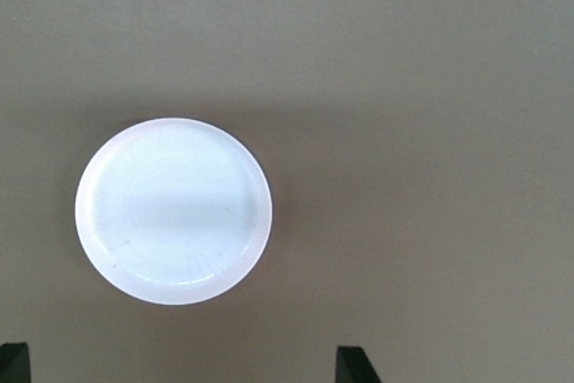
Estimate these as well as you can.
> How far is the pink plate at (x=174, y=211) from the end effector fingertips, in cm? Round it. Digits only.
34
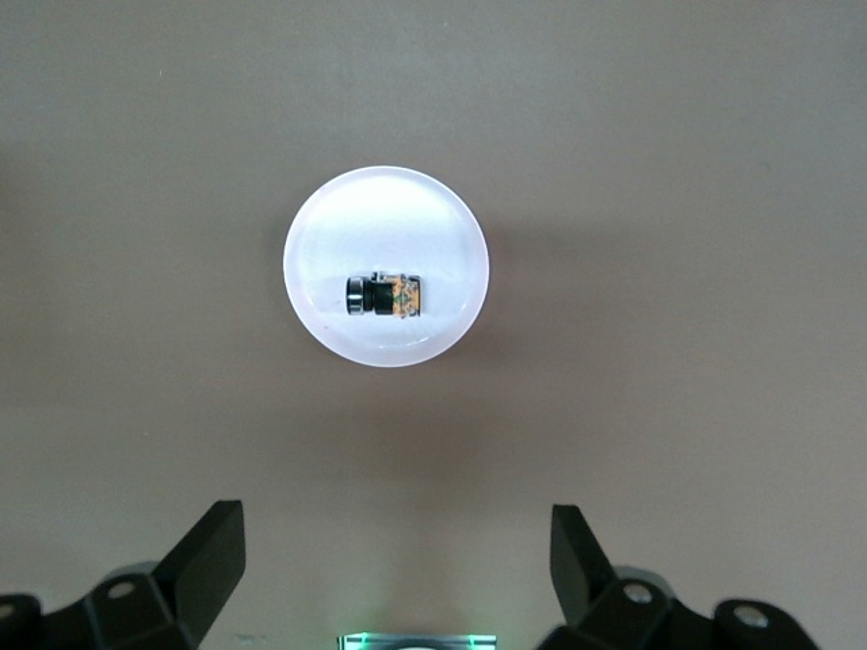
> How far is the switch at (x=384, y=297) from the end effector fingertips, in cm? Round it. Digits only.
32
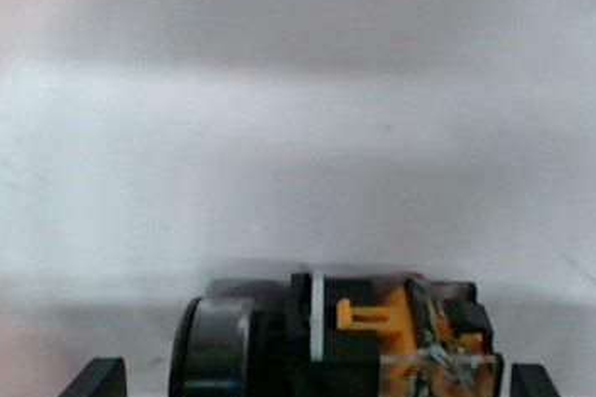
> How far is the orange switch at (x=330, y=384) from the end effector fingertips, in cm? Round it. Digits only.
4
